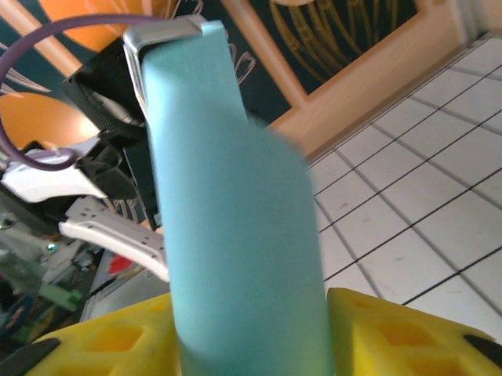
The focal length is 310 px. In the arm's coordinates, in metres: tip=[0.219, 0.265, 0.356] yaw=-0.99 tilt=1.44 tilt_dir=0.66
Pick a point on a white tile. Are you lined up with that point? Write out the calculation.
White tile: pixel (464, 227)
Spot straight below the gripper: (257, 305)
Offset right in the picture ≈ 0.131 m
Offset up in the picture ≈ 0.261 m
Picture right, in the arm's axes = (cos(yaw), sin(yaw)) = (cos(-0.99), sin(-0.99)) = (0.549, -0.836)
Picture up, in the arm's axes = (-sin(yaw), cos(yaw)) = (0.836, 0.549)
Move = offset right × picture right + offset up × picture up = 0.131 × (0.549, -0.836) + 0.261 × (0.836, 0.549) = (0.290, 0.034) m
Goal = tip + move = (0.219, 0.265) + (0.290, 0.034) = (0.509, 0.299) m
Distance to move = √(0.290² + 0.034²) = 0.292 m
Lined up (within 0.02 m)? 0.292 ≥ 0.02, so no
